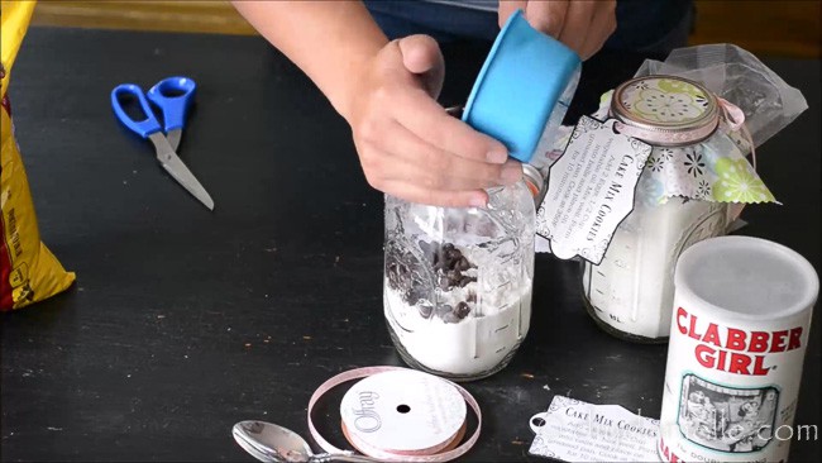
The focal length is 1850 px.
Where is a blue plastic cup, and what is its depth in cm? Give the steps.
Position in the image: (522, 89)
Edge pixels: (510, 154), (538, 30)
Size in the image = sqrt((538 - 510)**2 + (154 - 30)**2) = 127 px
Actual size ~ 7.5 cm
Distance = focal length * actual size / size in the image = 1850 * 7.5 / 127 = 109.3 cm
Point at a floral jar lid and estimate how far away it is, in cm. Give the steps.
Position in the image: (665, 110)
Edge pixels: (611, 104), (718, 117)
Size in the image = sqrt((718 - 611)**2 + (117 - 104)**2) = 108 px
Actual size ~ 6.9 cm
Distance = focal length * actual size / size in the image = 1850 * 6.9 / 108 = 118.2 cm
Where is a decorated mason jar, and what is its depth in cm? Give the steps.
Position in the image: (668, 197)
Edge pixels: (625, 337), (703, 86)
Size in the image = sqrt((703 - 625)**2 + (337 - 86)**2) = 263 px
Actual size ~ 16.9 cm
Distance = focal length * actual size / size in the image = 1850 * 16.9 / 263 = 118.9 cm
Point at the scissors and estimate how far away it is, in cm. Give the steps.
Position in the image: (172, 129)
Edge pixels: (133, 84), (210, 209)
Size in the image = sqrt((210 - 133)**2 + (209 - 84)**2) = 147 px
Actual size ~ 11.5 cm
Distance = focal length * actual size / size in the image = 1850 * 11.5 / 147 = 144.7 cm
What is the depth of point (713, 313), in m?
1.06
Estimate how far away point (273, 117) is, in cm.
148.5
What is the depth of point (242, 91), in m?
1.52
